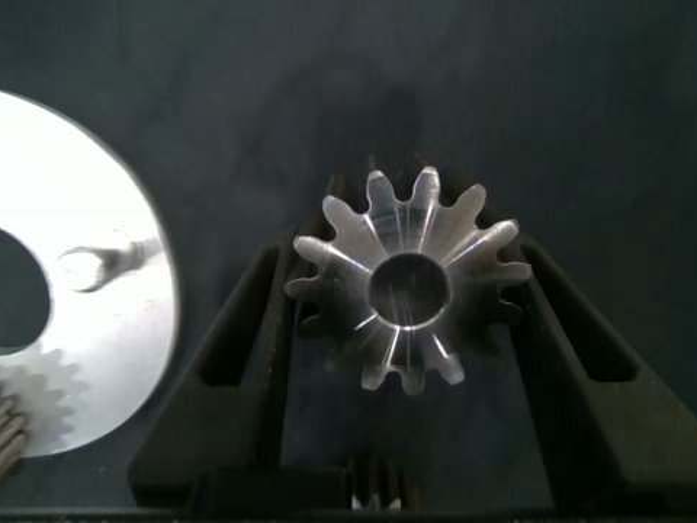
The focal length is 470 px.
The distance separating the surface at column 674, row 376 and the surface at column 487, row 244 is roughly 145 mm.
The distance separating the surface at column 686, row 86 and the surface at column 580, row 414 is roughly 137 mm.
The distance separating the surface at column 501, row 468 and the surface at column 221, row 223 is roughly 150 mm.
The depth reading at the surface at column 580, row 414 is 74 mm.
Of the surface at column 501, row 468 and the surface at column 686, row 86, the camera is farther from the surface at column 501, row 468.
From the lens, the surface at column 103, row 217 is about 159 mm away.
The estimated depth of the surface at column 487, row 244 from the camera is 91 mm.
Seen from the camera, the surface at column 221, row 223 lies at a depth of 165 mm.
